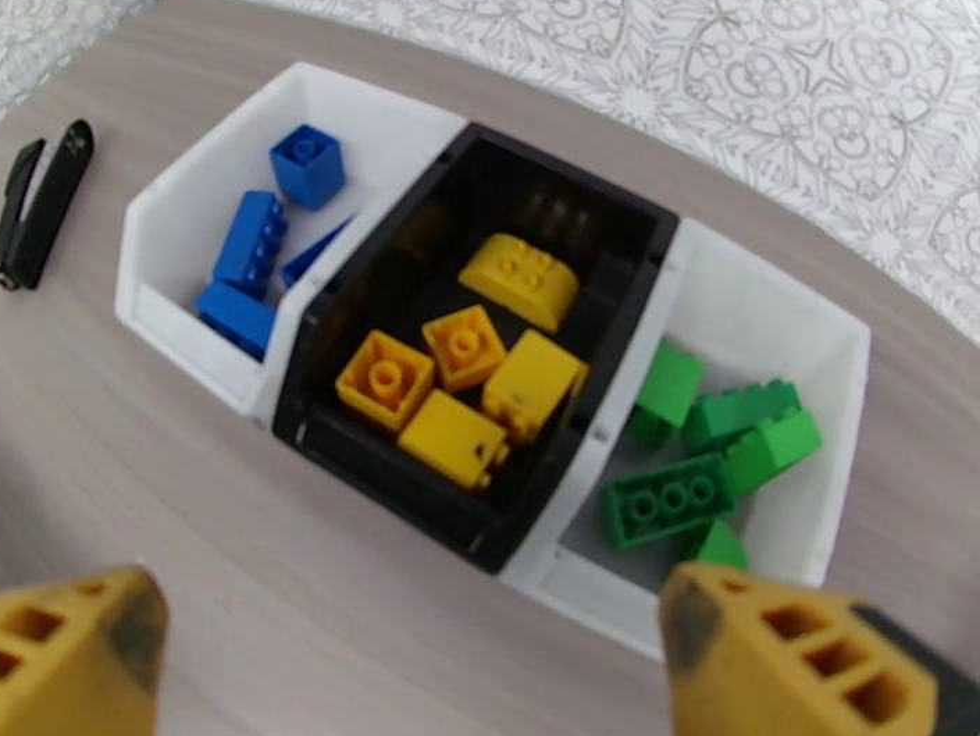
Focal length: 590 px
<question>Suppose a check flags an error unless the blue brick at (306, 160) sits left of the gripper from the camera's view. Would the check pass?</question>
<answer>Yes</answer>
<question>Would someone who claims the blue brick at (306, 160) lies left of the image centre be mistaken?</question>
<answer>No</answer>
<question>For someone behind the camera facing the same way, is the green lego at (645, 507) on their left-hand side?</question>
<answer>No</answer>
<question>Of the two upright gridlines in a rule-of-thirds overlay, which one, right or left, is closer to the green lego at (645, 507)?</question>
<answer>Right</answer>
<question>Scanning upward from the bottom edge of the image, which of the blue brick at (306, 160) or the green lego at (645, 507) do you hit first?</question>
<answer>The green lego</answer>
